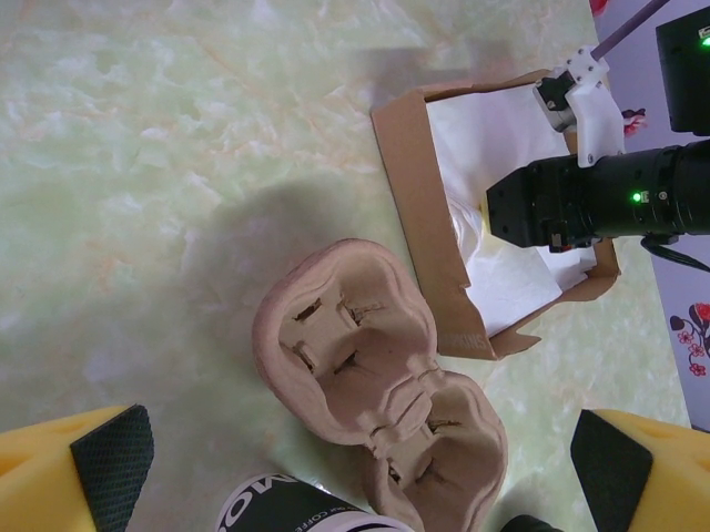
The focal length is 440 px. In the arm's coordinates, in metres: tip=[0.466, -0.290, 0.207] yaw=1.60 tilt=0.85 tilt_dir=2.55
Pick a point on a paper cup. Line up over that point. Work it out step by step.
Paper cup: pixel (283, 508)
Where the gripper would land: (183, 354)
Offset right in the picture ~ 0.041 m
Offset up in the picture ~ -0.073 m
Picture right, in the arm's axes = (cos(yaw), sin(yaw)) = (cos(1.60), sin(1.60)) = (-0.029, 1.000)
Picture up, in the arm's axes = (-sin(yaw), cos(yaw)) = (-1.000, -0.029)
Move = offset right * picture right + offset up * picture up = 0.041 * (-0.029, 1.000) + (-0.073) * (-1.000, -0.029) = (0.072, 0.043) m
Goal = tip + move = (0.466, -0.290) + (0.072, 0.043) = (0.538, -0.247) m
Distance to move = sqrt(0.072**2 + 0.043**2) = 0.084 m
Already lined up (within 0.02 m)? 0.084 >= 0.02, so no
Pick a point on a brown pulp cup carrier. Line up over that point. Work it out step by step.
Brown pulp cup carrier: pixel (372, 377)
Where the gripper would land: (183, 354)
Offset right in the picture ~ 0.108 m
Offset up in the picture ~ -0.014 m
Picture right, in the arm's axes = (cos(yaw), sin(yaw)) = (cos(1.60), sin(1.60)) = (-0.029, 1.000)
Picture up, in the arm's axes = (-sin(yaw), cos(yaw)) = (-1.000, -0.029)
Move = offset right * picture right + offset up * picture up = 0.108 * (-0.029, 1.000) + (-0.014) * (-1.000, -0.029) = (0.011, 0.108) m
Goal = tip + move = (0.466, -0.290) + (0.011, 0.108) = (0.477, -0.182) m
Distance to move = sqrt(0.011**2 + 0.108**2) = 0.109 m
Already lined up (within 0.02 m)? 0.109 >= 0.02, so no
